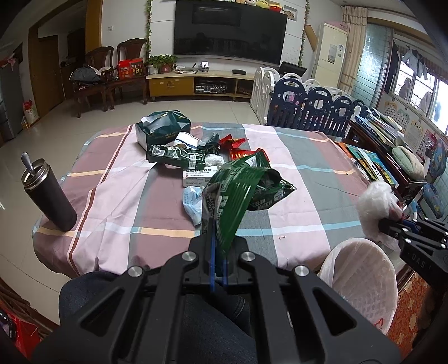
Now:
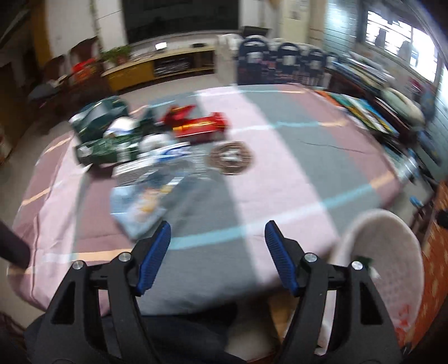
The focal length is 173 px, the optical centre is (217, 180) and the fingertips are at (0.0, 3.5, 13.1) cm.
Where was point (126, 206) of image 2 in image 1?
[196, 201]
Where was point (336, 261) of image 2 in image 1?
[325, 267]
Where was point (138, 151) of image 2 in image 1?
[202, 164]
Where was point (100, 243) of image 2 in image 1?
[165, 223]
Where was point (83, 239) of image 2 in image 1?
[148, 218]
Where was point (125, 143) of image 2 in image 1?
[194, 156]
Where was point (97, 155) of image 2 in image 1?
[169, 158]
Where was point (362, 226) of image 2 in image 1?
[349, 247]
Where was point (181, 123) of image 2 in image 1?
[235, 151]
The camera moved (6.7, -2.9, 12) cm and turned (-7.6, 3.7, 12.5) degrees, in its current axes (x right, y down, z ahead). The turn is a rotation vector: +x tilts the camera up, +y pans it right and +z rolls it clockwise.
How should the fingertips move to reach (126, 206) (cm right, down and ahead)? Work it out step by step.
Same point in image 1: (196, 201)
Lens distortion: too large to triangulate
Depth by eye ≈ 21.0 cm
Right of the camera ≈ -12.3 cm
Down from the camera ≈ 3.6 cm
Offset = (right, down, depth) - fingertips = (-12.3, 3.6, 21.0) - (0.0, 3.5, 13.1) = (-12.3, 0.1, 7.9) cm
If I closed now, would that point be between the fingertips? no
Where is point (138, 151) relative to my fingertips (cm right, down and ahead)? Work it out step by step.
Same point in image 1: (202, 164)
Lens distortion: too large to triangulate
Depth by eye ≈ 27.6 cm
Right of the camera ≈ -13.8 cm
Down from the camera ≈ -5.1 cm
Offset = (right, down, depth) - fingertips = (-13.8, -5.1, 27.6) - (0.0, 3.5, 13.1) = (-13.8, -8.6, 14.5) cm
If I closed now, would that point be between the fingertips? no
